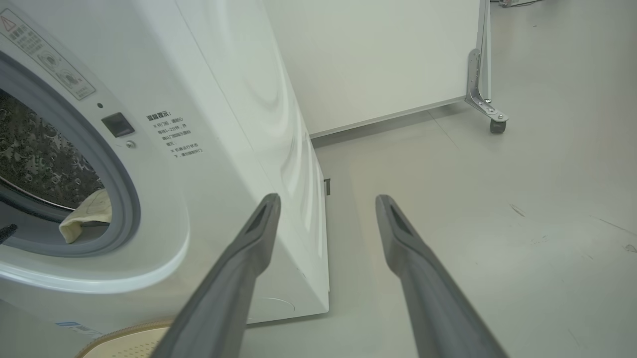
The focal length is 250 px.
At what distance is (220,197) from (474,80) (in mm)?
860

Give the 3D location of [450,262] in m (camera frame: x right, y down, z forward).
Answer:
(0.269, 0.169, 0.482)

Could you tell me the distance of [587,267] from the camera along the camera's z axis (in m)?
0.404

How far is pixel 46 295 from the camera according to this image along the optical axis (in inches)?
14.92

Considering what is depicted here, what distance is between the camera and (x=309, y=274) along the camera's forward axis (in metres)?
0.385

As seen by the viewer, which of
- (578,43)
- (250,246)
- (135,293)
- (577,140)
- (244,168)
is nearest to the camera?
(250,246)

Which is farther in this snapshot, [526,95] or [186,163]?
[526,95]

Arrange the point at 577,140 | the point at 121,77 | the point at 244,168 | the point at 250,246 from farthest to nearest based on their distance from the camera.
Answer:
the point at 577,140 > the point at 244,168 > the point at 121,77 > the point at 250,246

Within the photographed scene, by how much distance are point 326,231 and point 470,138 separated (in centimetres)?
53.4

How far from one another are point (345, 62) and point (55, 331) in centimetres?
107.6

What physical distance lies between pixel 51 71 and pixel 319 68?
2.020 ft

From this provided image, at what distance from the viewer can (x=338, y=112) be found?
2.622 ft

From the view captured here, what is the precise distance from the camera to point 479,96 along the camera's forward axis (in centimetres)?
79.5

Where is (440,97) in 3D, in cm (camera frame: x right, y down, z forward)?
(41.0, -26.3, 79.7)

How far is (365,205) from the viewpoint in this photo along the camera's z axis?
661 mm

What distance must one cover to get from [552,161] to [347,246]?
56.1 centimetres

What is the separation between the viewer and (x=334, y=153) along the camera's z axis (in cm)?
88.9

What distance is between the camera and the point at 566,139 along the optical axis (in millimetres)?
632

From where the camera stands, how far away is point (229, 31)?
0.280 metres

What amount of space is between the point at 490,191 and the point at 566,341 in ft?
1.067

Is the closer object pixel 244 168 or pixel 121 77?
pixel 121 77

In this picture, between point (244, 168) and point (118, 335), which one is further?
point (118, 335)

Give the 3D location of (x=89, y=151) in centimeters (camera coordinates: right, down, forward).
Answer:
(-21.9, -2.6, 23.4)
